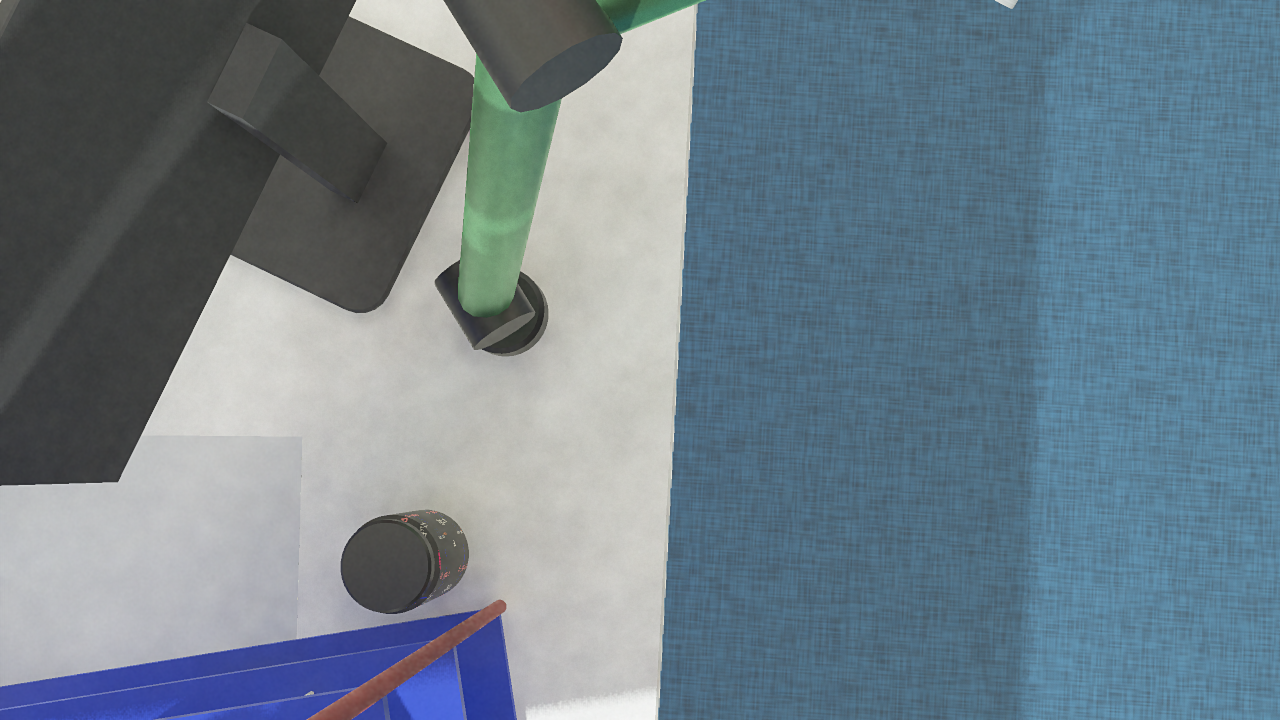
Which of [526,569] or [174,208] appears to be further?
[526,569]

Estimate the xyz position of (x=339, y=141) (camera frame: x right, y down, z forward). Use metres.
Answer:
(-0.223, -0.162, 0.998)

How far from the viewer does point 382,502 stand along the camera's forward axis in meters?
1.087

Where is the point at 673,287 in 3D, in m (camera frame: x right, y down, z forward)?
(0.027, -0.059, 1.088)

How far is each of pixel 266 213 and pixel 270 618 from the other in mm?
329

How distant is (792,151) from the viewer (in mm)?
1819

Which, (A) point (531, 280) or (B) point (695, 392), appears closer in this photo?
(A) point (531, 280)

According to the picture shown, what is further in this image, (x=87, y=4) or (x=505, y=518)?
(x=505, y=518)

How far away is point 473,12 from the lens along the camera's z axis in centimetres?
52.3

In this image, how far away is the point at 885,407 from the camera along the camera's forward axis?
178.6 cm

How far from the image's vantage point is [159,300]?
2.937 feet

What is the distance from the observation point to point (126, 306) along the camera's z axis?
85.4 centimetres

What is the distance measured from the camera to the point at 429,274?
110.0cm

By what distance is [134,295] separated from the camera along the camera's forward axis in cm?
85.8

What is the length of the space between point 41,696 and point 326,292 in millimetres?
396

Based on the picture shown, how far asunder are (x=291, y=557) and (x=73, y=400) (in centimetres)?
28.8

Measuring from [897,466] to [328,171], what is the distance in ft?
3.294
